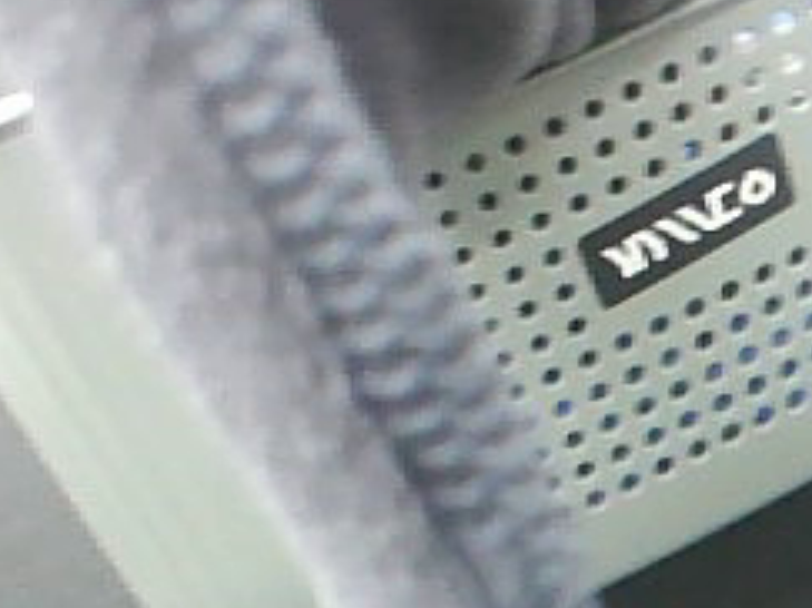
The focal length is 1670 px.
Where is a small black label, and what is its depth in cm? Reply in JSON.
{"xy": [663, 235], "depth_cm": 36.0}
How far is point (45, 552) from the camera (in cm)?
54.9
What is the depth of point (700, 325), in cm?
38.0
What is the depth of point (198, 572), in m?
0.391
